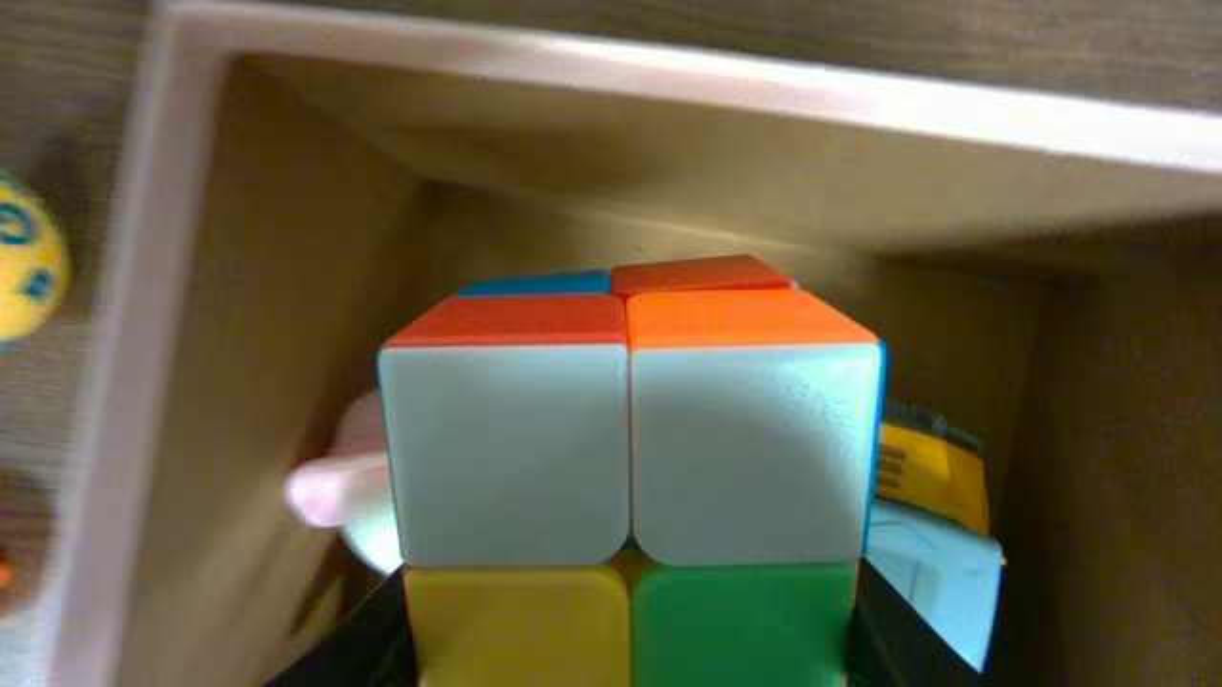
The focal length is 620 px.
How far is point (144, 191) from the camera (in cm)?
10.3
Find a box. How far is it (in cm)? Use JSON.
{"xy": [384, 159], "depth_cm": 16.4}
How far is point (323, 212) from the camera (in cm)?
14.5
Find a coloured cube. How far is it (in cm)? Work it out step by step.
Pixel: (757, 365)
Opposite edges: (633, 430), (877, 424)
Size in pixels = sqrt((877 - 633)^2 + (430 - 424)^2) = 244 px
Physical size ≈ 2.4 cm
Depth = focal length * physical size / size in pixels = 620 * 2.4 / 244 = 6.1 cm
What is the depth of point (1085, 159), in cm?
8.3
